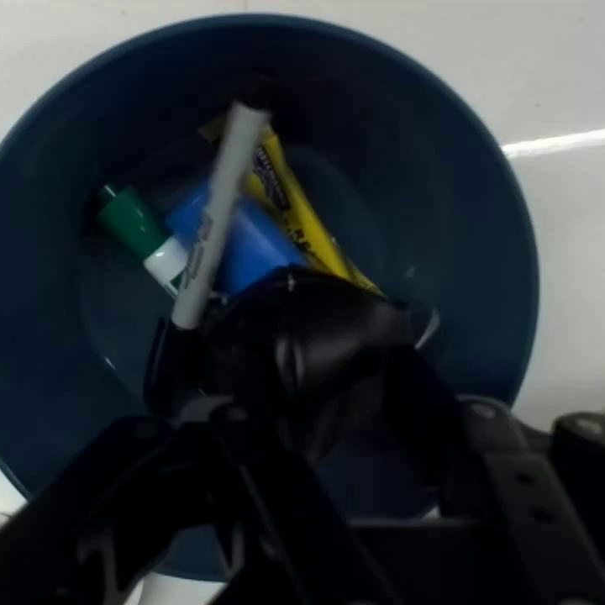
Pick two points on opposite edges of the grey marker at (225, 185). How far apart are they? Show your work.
Real span ≈ 7.5 cm
Edges: (178, 328), (252, 108)
Apparent span = √((252 - 178)² + (328 - 108)²) = 232 px
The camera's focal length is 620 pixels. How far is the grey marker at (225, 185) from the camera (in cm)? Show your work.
Depth = focal length · real span / apparent span = 620 · 7.5 / 232 = 20.0 cm
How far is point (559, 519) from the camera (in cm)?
8.7
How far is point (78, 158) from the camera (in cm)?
19.1
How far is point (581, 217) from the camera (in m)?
0.25
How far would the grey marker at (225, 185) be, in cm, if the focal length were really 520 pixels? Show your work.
Depth = focal length · real span / apparent span = 520 · 7.5 / 232 = 16.8 cm
